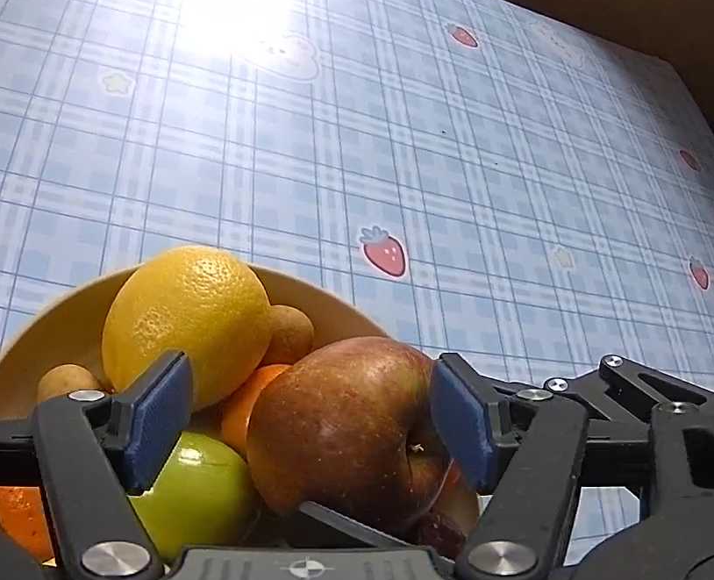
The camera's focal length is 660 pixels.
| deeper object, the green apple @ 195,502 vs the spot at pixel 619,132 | spot at pixel 619,132 |
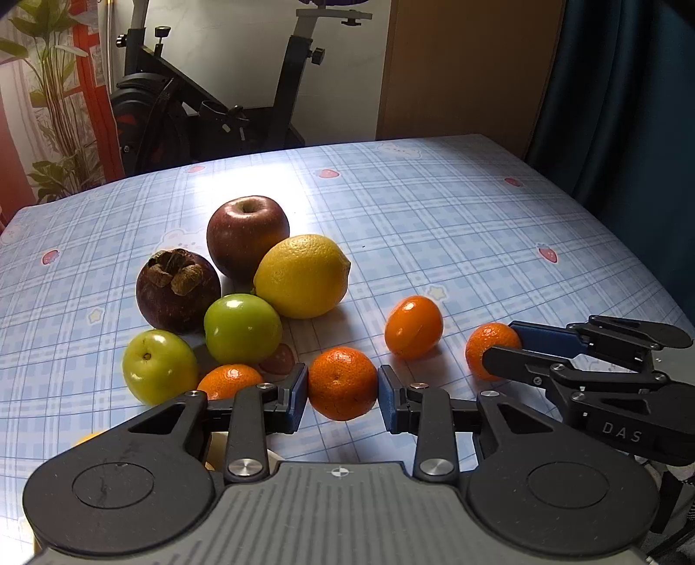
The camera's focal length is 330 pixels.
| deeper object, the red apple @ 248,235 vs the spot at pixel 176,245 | spot at pixel 176,245 |
